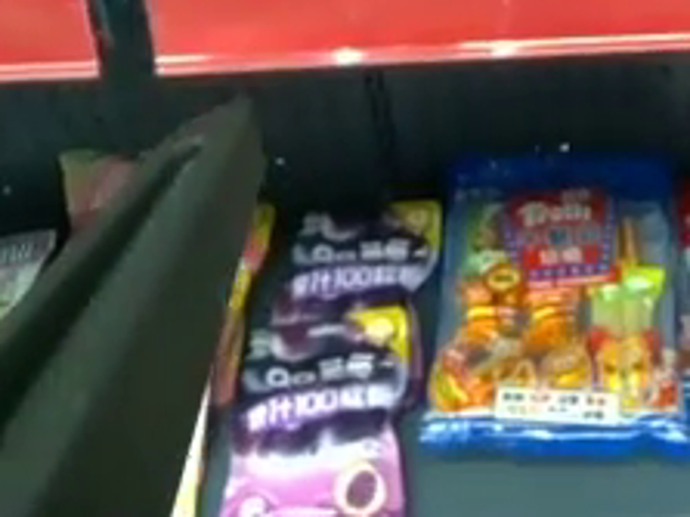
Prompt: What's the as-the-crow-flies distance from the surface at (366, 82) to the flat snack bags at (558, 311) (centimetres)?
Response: 21.5cm

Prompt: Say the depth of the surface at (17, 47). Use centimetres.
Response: 33.7cm

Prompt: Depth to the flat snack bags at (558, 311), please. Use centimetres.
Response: 65.8cm

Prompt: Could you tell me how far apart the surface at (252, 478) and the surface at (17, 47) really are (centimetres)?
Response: 37.8cm

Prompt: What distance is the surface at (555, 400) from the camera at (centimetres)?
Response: 62.2cm

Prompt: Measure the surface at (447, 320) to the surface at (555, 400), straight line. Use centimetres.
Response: 9.4cm

